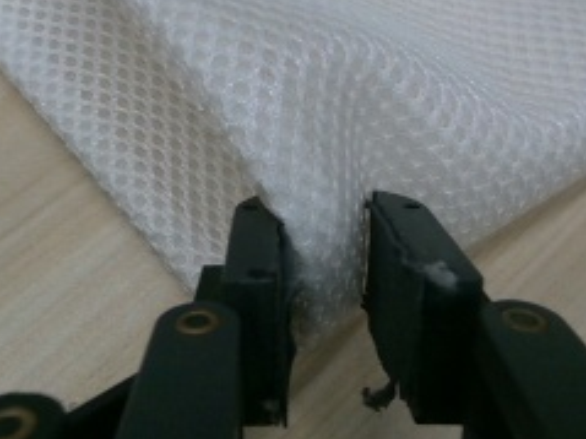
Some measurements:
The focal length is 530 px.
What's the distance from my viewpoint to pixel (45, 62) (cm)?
I'd say 12.0 centimeters.
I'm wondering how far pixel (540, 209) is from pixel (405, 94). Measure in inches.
About 2.2 inches apart.
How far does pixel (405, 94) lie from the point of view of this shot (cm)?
Its depth is about 10.5 centimeters.
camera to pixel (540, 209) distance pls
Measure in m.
0.136 meters or so.
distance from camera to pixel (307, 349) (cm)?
10.5 centimeters.
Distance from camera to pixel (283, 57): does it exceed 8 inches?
no
